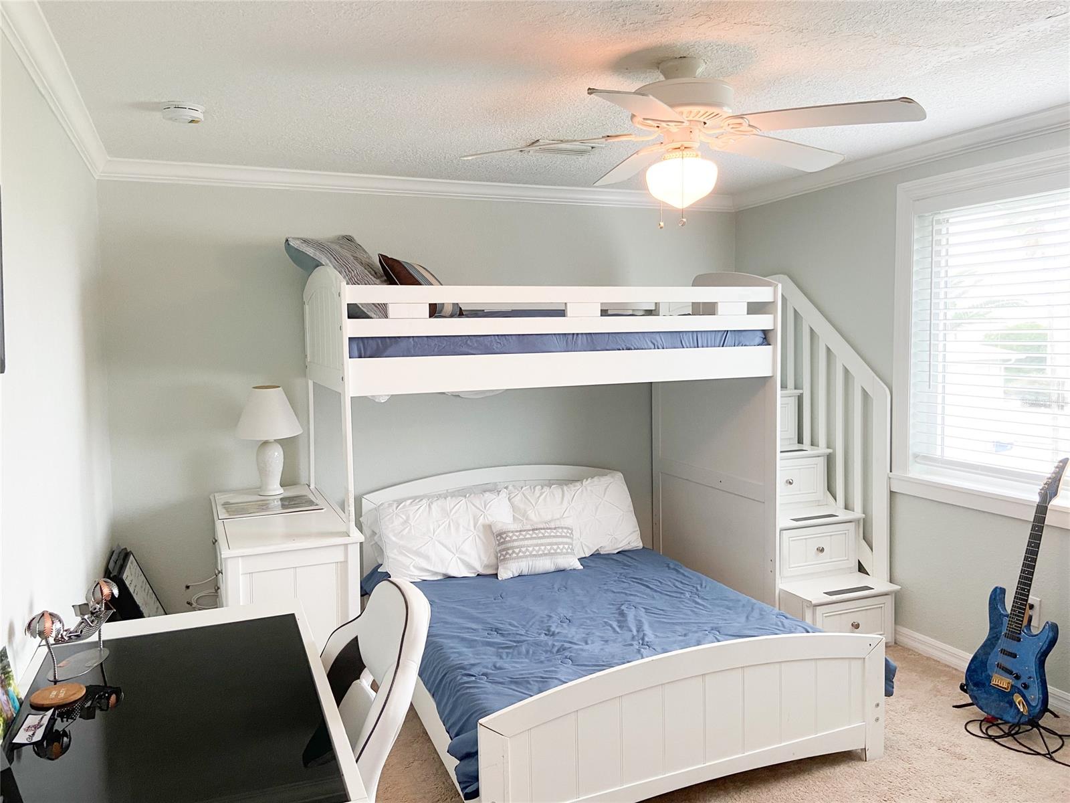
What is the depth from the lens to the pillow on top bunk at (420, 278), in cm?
363.6
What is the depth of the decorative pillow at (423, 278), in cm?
363.6
